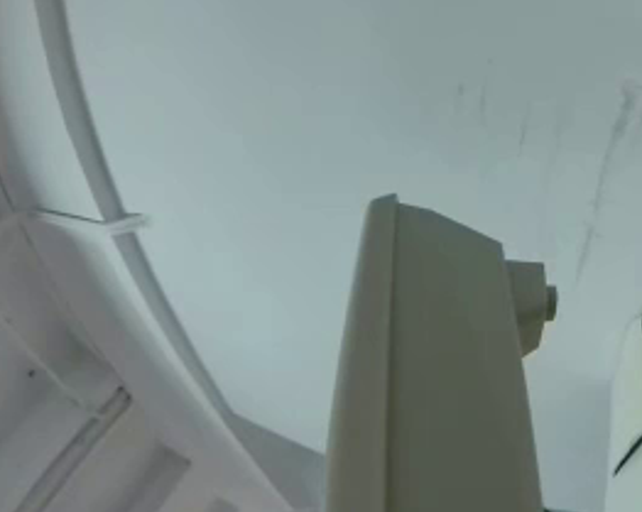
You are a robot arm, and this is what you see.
> Estimate the distance that separates the spot at pixel (376,189) and the spot at pixel (542,23). Answer in cm.
35.3
> which one closer to camera, the spot at pixel (447,405) or the spot at pixel (376,189)?
spot at pixel (447,405)
> What's the depth to the spot at pixel (221,82), in cm?
70.4
> am i right that the spot at pixel (542,23) is further from camera than the spot at pixel (167,481)
(Y/N)
N
